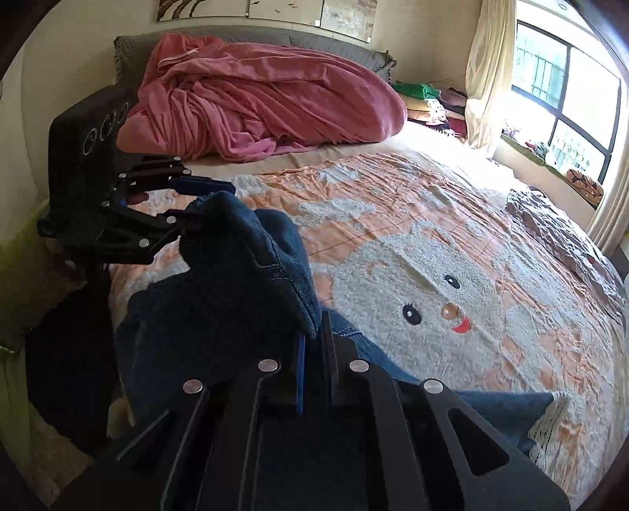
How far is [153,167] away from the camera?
176 millimetres

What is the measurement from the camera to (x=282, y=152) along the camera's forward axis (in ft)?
2.197

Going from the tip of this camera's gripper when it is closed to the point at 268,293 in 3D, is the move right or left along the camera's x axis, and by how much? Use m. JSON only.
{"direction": "left", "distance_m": 0.025}

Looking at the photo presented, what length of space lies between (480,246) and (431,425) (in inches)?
19.13

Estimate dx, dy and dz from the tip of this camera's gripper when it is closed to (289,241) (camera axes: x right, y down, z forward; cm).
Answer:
(-1.5, -4.6, 1.2)

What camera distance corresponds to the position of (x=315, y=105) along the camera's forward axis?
0.645 metres

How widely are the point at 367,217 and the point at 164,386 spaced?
0.398m

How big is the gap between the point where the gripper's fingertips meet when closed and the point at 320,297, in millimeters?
155

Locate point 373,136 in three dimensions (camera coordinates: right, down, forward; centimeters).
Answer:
(22.6, -45.7, 80.2)

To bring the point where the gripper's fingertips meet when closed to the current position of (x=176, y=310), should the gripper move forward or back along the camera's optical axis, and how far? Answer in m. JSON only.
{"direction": "forward", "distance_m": 0.068}

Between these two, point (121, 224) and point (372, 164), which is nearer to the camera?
point (121, 224)

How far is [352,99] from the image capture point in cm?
65.6

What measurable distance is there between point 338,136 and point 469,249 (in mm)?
580

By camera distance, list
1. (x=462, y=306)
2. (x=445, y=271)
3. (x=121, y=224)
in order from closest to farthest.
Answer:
(x=121, y=224) < (x=462, y=306) < (x=445, y=271)

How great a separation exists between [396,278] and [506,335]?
19.6cm

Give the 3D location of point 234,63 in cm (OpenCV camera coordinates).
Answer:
(-24.6, -61.1, 54.2)

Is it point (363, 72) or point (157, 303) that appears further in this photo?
point (363, 72)

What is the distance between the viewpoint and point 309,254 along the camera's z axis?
0.341 metres

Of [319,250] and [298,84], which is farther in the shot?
[298,84]

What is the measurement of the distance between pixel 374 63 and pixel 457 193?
1.796 m

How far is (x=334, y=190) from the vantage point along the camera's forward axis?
19.88 inches

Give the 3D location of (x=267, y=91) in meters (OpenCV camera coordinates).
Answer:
(-0.135, -0.498, 0.586)

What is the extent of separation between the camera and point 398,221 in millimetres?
438

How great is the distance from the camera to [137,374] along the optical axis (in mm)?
146

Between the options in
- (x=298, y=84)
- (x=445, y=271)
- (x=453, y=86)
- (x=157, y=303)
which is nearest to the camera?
(x=157, y=303)

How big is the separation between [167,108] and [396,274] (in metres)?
0.676

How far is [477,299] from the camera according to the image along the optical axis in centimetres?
30.2
